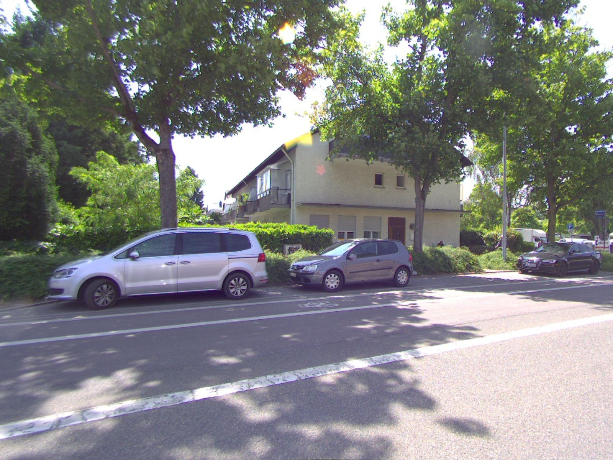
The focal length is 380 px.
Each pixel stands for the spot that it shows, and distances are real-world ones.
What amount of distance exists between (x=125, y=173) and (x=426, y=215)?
18264 millimetres

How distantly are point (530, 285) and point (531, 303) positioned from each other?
3.93 metres

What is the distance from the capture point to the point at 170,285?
8752mm

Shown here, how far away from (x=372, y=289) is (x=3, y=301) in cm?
866

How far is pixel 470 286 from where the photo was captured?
11228mm

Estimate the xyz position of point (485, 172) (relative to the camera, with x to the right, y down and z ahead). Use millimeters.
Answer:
(14183, -4384, 29022)

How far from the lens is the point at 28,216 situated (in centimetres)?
1392

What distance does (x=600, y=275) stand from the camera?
14.7 meters

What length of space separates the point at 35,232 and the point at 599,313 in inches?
651

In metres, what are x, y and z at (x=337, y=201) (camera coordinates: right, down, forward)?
(1.92, -1.67, 22.99)

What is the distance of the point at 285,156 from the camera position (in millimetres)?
23187

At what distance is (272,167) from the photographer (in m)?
26.5

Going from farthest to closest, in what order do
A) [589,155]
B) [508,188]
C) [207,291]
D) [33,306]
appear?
[508,188] > [589,155] > [207,291] > [33,306]

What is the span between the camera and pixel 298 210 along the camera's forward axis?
22383 mm

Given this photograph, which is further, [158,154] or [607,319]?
[158,154]

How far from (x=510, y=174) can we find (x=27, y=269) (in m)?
24.2

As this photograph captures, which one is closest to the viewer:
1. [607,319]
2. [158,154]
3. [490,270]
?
[607,319]

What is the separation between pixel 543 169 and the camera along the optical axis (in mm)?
20219

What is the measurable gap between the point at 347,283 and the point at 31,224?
1102 centimetres

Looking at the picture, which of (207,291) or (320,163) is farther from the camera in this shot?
(320,163)

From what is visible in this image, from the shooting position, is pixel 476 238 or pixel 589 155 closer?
pixel 589 155

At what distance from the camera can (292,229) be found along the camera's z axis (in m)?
17.3

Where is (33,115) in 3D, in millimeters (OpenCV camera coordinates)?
(-7806, -3142, 11383)
